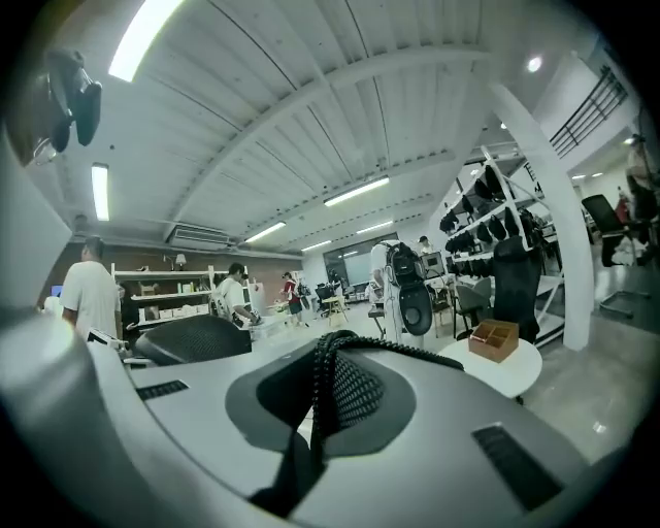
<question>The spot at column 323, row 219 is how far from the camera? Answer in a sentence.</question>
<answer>Seen from the camera, the spot at column 323, row 219 lies at a depth of 14.0 ft.</answer>
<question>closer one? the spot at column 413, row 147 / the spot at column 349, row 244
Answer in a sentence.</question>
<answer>The nearer to the camera, of the spot at column 413, row 147 and the spot at column 349, row 244, is the spot at column 413, row 147.</answer>
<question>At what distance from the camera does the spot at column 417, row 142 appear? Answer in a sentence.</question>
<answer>In camera coordinates, the spot at column 417, row 142 has a depth of 6.3 ft.</answer>
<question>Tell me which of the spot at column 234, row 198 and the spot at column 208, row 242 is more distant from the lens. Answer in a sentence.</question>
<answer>Between the spot at column 234, row 198 and the spot at column 208, row 242, the one lying at greater depth is the spot at column 208, row 242.</answer>
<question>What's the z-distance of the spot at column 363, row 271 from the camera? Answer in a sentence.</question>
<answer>Relative to the camera, the spot at column 363, row 271 sits at a depth of 17.4 ft.</answer>
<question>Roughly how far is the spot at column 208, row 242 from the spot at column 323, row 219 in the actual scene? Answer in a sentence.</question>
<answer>Between the spot at column 208, row 242 and the spot at column 323, row 219, the distance is 9.8 ft.</answer>
